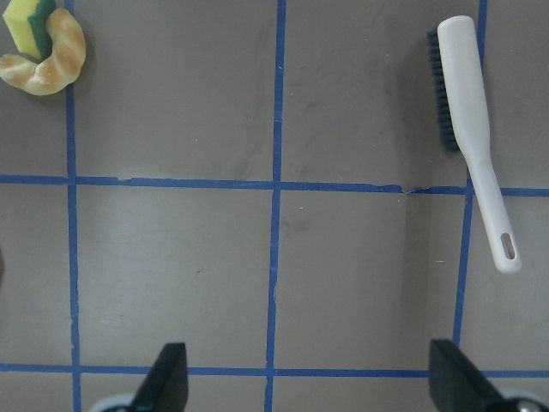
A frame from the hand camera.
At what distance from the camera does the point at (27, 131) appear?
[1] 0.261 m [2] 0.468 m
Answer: 2
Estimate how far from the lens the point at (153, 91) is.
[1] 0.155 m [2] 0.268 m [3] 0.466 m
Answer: 3
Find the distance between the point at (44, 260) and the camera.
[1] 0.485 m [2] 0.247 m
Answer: 1
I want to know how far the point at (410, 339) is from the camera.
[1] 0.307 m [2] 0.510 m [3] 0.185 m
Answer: 2
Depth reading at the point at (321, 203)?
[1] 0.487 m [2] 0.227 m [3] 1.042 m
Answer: 1
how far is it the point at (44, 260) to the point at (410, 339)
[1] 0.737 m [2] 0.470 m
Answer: 2
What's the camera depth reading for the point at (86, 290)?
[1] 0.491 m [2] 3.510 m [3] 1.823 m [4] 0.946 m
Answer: 1
